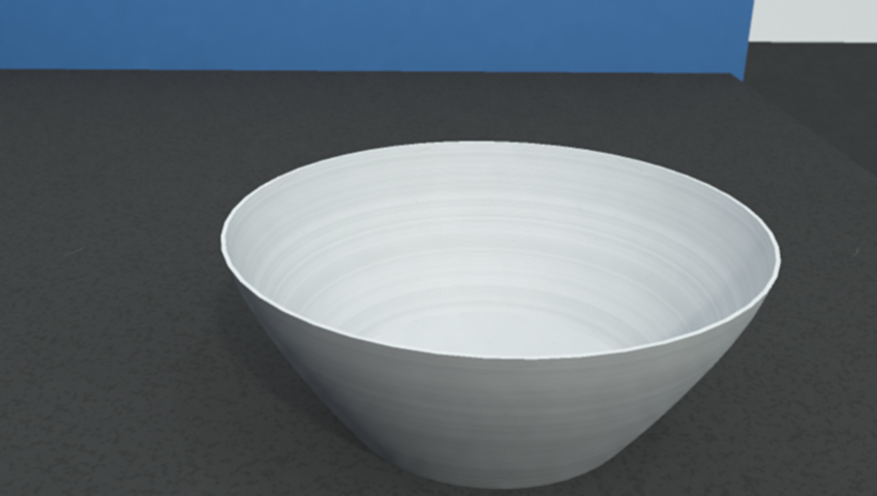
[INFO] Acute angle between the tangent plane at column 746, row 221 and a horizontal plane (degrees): 73
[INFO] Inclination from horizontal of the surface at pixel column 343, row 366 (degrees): 66
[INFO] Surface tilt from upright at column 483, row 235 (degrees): 30
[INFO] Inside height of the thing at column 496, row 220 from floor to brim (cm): 6
